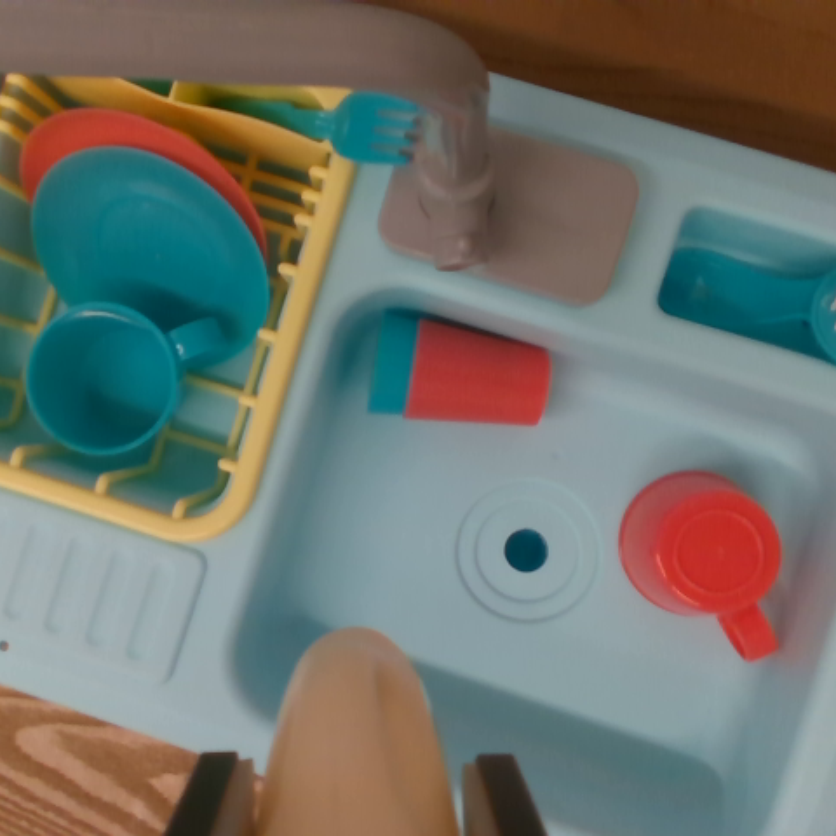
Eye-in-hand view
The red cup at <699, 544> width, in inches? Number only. 2.3
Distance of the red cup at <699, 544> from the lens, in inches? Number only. 15.6
